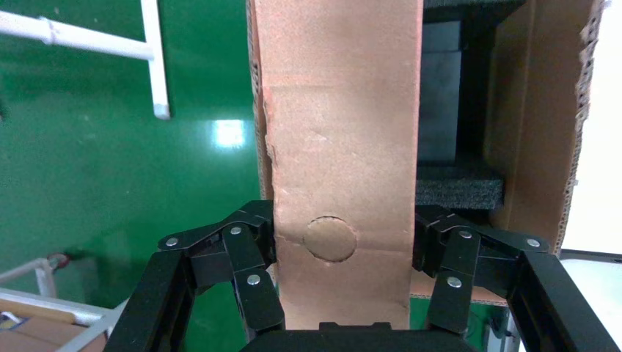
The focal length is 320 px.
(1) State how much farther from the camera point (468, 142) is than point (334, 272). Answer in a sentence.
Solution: It's 39 cm farther away.
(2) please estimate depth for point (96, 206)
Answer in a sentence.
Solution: Point (96, 206) sits about 187 cm away.
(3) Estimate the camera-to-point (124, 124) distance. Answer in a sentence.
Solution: I'd estimate 165 cm.
